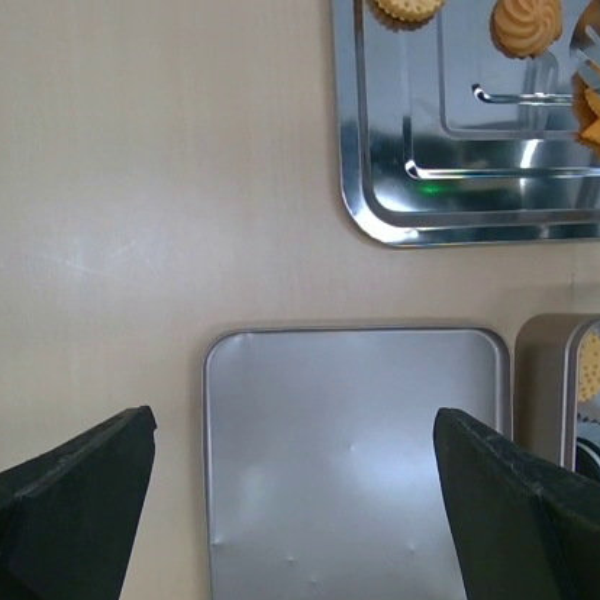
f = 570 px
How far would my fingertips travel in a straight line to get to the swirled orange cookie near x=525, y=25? I estimate 30.0 cm.
